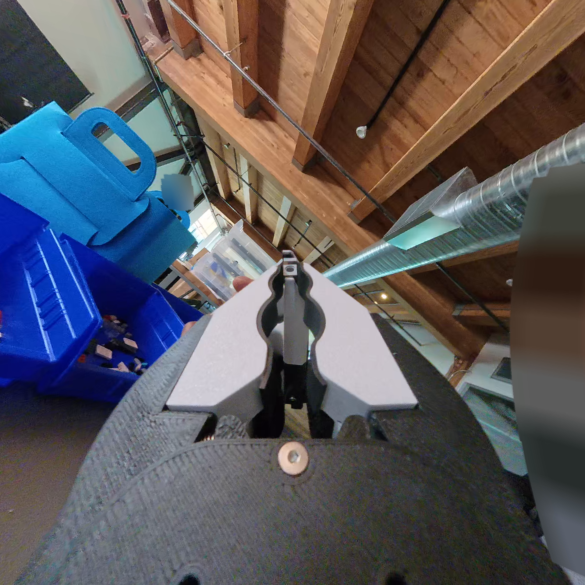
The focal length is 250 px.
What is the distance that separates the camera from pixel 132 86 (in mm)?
4053

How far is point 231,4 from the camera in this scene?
248.5 cm

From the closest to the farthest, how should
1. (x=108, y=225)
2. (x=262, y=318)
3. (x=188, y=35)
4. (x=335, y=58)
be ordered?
(x=262, y=318), (x=108, y=225), (x=335, y=58), (x=188, y=35)

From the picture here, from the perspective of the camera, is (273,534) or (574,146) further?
(574,146)

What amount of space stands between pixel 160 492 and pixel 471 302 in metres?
4.845

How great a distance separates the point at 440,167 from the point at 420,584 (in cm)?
325.7

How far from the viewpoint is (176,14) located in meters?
3.218

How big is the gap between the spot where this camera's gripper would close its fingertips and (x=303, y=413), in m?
0.504

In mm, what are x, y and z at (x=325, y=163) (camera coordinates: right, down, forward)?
(525, -2027, 3865)

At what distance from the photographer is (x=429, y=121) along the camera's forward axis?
7.585 ft

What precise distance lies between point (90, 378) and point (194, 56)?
529.2 centimetres

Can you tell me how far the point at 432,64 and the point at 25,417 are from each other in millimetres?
2959

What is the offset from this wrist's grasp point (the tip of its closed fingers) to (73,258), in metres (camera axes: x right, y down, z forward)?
(-0.323, -0.034, 0.209)

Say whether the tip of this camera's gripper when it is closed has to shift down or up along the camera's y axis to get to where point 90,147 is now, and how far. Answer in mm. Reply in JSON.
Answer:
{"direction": "up", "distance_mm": 270}

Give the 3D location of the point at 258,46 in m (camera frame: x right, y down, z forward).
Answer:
(-0.418, -3.030, 3.023)

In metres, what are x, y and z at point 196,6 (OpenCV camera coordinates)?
(-1.250, -3.743, 3.213)

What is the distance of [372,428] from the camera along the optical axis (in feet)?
0.202

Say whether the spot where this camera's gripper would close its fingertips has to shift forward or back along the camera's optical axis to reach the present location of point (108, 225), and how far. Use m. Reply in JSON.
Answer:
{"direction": "forward", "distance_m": 0.330}

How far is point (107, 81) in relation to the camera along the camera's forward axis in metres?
3.690

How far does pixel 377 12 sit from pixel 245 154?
8.176 ft

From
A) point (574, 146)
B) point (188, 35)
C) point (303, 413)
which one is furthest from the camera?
point (188, 35)

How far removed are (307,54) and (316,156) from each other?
50.59 inches

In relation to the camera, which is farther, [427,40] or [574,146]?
[427,40]

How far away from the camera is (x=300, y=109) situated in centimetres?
331.0

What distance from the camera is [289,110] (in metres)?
3.486

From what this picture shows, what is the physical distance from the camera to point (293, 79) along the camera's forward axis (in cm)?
302.6

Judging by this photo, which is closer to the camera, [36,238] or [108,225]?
[36,238]
